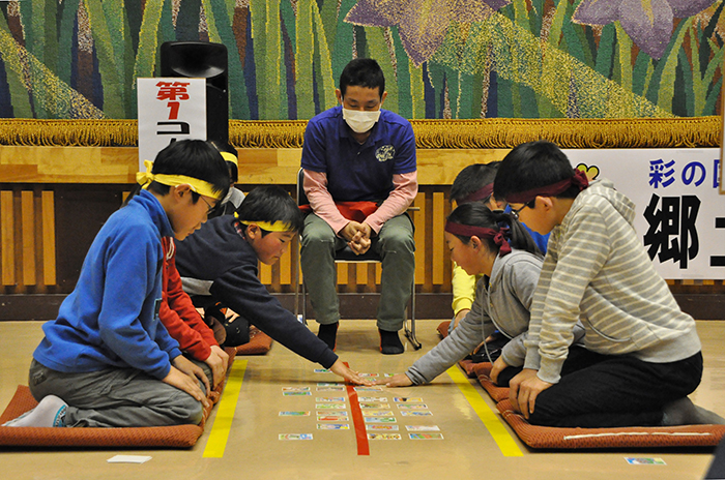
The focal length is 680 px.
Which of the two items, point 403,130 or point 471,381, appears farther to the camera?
point 403,130

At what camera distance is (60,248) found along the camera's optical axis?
164 inches

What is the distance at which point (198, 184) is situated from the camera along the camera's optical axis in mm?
2057

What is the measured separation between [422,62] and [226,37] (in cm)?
122

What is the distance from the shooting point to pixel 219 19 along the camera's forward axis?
13.7 ft

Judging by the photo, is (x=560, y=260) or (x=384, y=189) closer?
(x=560, y=260)

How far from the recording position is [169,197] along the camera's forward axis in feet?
6.82

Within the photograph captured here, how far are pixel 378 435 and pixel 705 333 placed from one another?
255 cm

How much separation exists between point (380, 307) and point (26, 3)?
286 centimetres

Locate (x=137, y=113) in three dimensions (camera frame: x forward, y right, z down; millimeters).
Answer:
(4129, -1359, -766)

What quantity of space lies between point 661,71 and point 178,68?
293 cm

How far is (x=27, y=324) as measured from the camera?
13.0ft

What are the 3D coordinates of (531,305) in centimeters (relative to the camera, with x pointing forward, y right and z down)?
(220, 55, 21)

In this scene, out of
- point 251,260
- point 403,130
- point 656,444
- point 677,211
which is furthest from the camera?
point 677,211

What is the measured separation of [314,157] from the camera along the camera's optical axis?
3.46 metres

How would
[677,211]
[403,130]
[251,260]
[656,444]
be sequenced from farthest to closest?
[677,211] → [403,130] → [251,260] → [656,444]

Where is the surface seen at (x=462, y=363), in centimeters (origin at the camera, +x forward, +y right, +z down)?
(292, 43, 53)

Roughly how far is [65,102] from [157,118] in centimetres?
78

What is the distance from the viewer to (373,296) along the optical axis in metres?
4.26

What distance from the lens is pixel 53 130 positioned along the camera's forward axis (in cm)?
410

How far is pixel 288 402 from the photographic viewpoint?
2.37m

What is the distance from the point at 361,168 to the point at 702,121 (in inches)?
89.0

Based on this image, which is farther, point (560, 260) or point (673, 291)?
point (673, 291)
